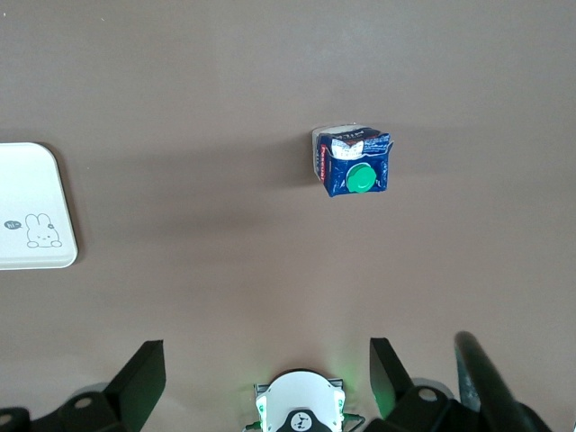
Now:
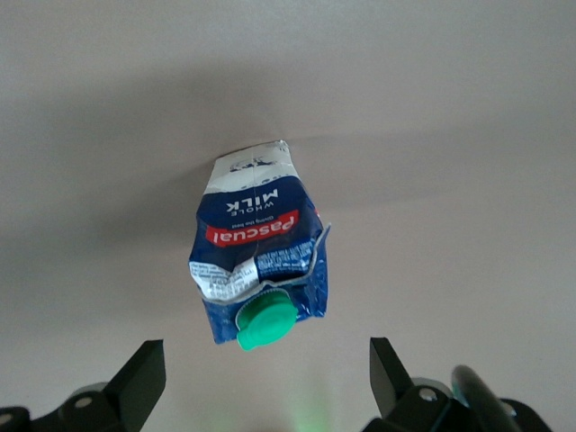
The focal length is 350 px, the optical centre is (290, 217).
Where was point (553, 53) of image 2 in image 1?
[527, 86]
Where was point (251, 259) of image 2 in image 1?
[361, 141]
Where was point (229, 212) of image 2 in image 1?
[339, 136]
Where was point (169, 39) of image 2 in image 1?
[300, 55]
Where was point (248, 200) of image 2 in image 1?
[347, 133]
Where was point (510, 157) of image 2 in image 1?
[502, 152]
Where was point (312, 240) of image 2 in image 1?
[389, 136]
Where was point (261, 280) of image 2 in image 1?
[363, 153]
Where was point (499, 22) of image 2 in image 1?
[493, 64]
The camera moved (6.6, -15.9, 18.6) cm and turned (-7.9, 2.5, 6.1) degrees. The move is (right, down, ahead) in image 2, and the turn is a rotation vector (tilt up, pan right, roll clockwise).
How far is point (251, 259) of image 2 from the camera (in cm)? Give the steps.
In image 1: (361, 141)
Lens distortion: small
With the camera's turn undone = (361, 141) rotated by (7.9, -2.5, -6.1) degrees = (337, 83)
Shift in y = 83 - 259 = -176 px
Pixels from centre = 83 - 217 = -134 px
Depth = (focal length * move down - pixels from centre * move ahead) / shift = (350 * (-15.9) - (-134) * 18.6) / (-176) = (-5565 - (-2492.4)) / (-176) = -3072.6 / (-176) = 17.5 cm
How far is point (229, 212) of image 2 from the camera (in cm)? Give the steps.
In image 1: (339, 136)
Lens distortion: small
With the camera's turn undone = (339, 136) rotated by (7.9, -2.5, -6.1) degrees = (313, 80)
Shift in y = 80 - 212 = -132 px
Pixels from centre = 80 - 217 = -137 px
Depth = (focal length * move down - pixels from centre * move ahead) / shift = (350 * (-15.9) - (-137) * 18.6) / (-132) = (-5565 - (-2548.2)) / (-132) = -3016.8 / (-132) = 22.9 cm
